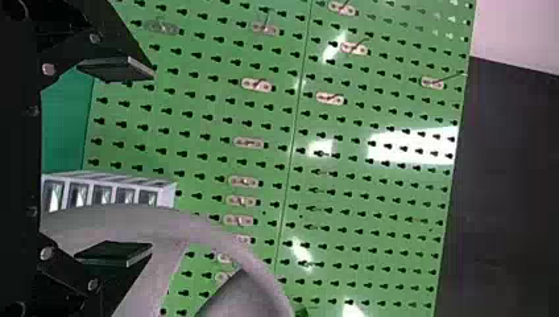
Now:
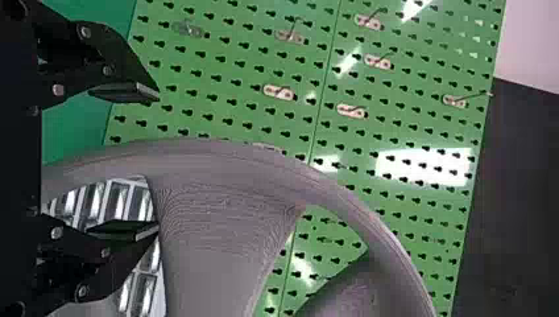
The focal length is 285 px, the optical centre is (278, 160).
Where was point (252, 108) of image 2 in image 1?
[231, 103]
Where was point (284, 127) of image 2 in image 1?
[264, 119]
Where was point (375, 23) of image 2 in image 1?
[349, 9]
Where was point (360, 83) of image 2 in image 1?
[338, 71]
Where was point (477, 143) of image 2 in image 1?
[457, 123]
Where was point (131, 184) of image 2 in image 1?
[113, 186]
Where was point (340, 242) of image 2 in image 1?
[326, 228]
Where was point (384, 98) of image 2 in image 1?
[362, 84]
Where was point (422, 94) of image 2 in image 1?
[400, 78]
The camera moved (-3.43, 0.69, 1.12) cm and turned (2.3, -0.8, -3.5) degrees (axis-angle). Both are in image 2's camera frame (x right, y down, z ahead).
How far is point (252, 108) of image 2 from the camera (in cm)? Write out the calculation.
In image 1: (231, 103)
Lens distortion: small
Corrected for the turn = (231, 103) rotated by (-2.3, 0.8, 3.5) degrees = (239, 112)
Shift in x = 239 - 252 = -13 px
Pixels from centre = 239 - 278 = -39 px
Depth = (focal length * move right - pixels from centre * move ahead) / shift = (285 * (-3.43) - (-39) * 1.12) / (-13) = (-977.55 - (-43.68)) / (-13) = -933.87 / (-13) = 71.8 cm
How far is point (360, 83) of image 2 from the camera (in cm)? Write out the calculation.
In image 1: (338, 71)
Lens distortion: small
Corrected for the turn = (338, 71) rotated by (-2.3, 0.8, 3.5) degrees = (346, 87)
Shift in x = 346 - 360 = -14 px
Pixels from centre = 346 - 278 = 68 px
Depth = (focal length * move right - pixels from centre * move ahead) / shift = (285 * (-3.43) - 68 * 1.12) / (-14) = (-977.55 - 76.16) / (-14) = -1053.71 / (-14) = 75.3 cm
